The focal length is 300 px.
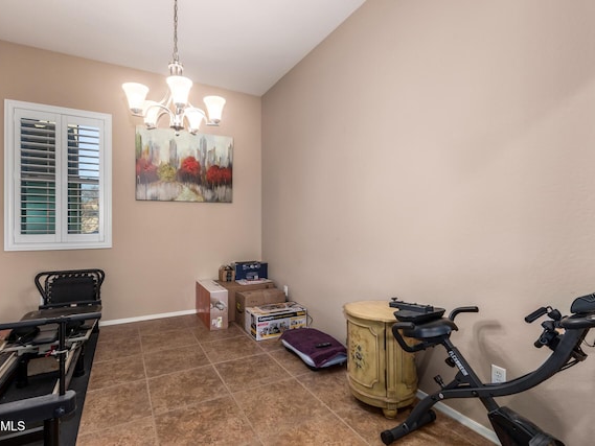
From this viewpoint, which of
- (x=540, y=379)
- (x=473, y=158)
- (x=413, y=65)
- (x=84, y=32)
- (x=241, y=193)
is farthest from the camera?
(x=241, y=193)

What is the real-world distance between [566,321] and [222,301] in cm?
313

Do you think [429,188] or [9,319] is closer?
[429,188]

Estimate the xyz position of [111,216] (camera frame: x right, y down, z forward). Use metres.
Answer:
(-2.30, -0.08, 3.66)

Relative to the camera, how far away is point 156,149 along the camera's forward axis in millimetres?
3902

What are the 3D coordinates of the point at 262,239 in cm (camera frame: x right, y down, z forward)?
(-53, 26, 462)

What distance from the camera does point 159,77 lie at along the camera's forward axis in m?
3.92

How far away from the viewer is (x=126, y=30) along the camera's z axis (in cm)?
299

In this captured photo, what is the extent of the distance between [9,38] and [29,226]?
6.54ft

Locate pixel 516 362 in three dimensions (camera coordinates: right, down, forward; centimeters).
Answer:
(120, 77, 173)

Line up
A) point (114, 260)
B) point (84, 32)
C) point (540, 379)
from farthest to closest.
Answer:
1. point (114, 260)
2. point (84, 32)
3. point (540, 379)

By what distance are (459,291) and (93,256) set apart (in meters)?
3.84

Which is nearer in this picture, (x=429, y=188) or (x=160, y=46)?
(x=429, y=188)

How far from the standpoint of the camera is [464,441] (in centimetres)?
182

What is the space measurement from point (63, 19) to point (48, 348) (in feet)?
9.71

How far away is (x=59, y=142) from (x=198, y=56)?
1869mm

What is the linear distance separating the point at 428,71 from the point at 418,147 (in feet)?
1.73

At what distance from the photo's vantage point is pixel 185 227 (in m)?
4.15

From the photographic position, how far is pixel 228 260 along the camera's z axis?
175 inches

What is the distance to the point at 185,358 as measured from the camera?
2.84 metres

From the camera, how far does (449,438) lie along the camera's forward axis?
1.85 metres

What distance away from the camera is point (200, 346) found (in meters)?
3.13

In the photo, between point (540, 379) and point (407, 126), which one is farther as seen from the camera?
point (407, 126)
